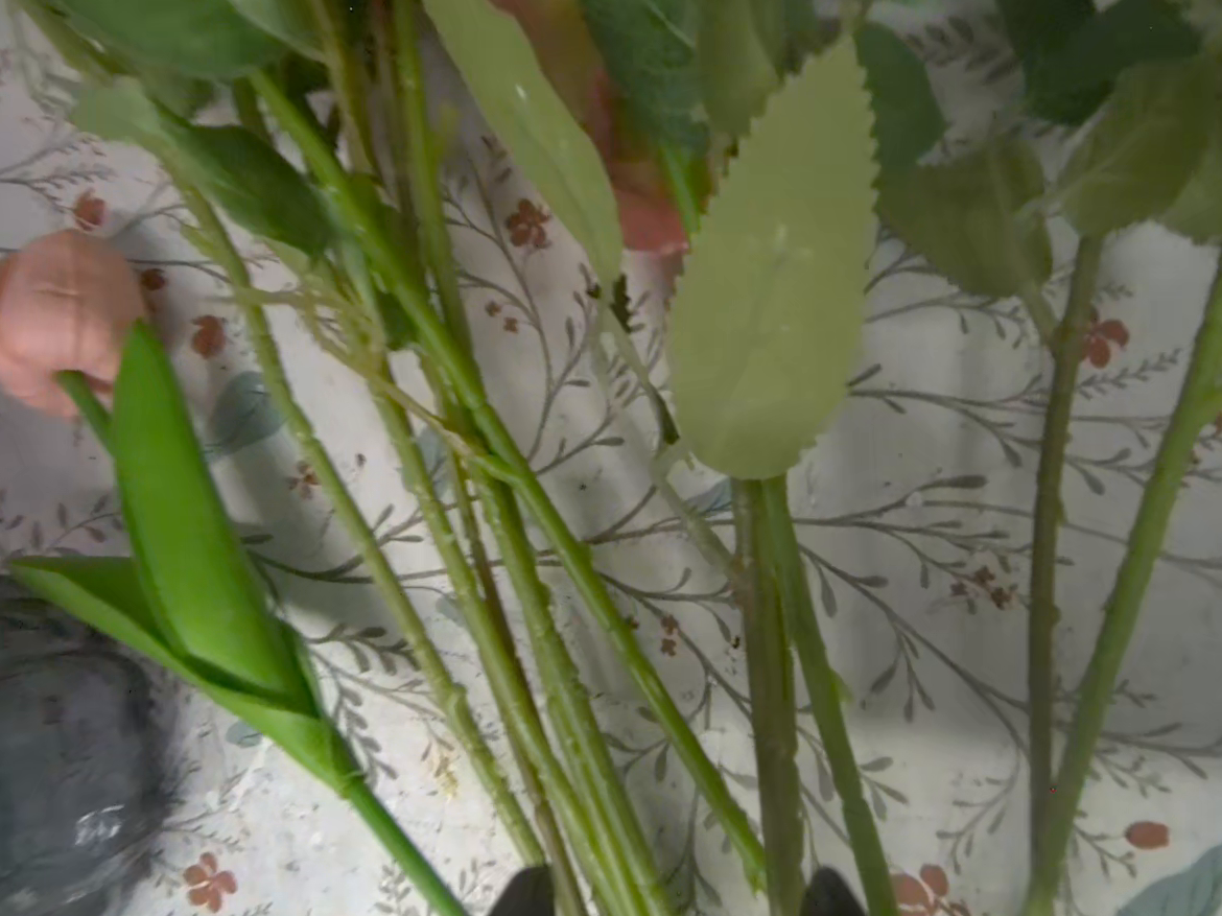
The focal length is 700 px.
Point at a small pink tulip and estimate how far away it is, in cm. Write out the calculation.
Pixel: (63, 304)
Endpoints: (20, 401), (92, 237)
Size in the image = sqrt((92 - 20)**2 + (401 - 237)**2) = 179 px
Actual size ~ 4.3 cm
Distance from the camera = focal length * actual size / size in the image = 700 * 4.3 / 179 = 16.8 cm
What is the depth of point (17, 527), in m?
0.202
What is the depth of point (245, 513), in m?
0.192
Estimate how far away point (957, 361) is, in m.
0.164
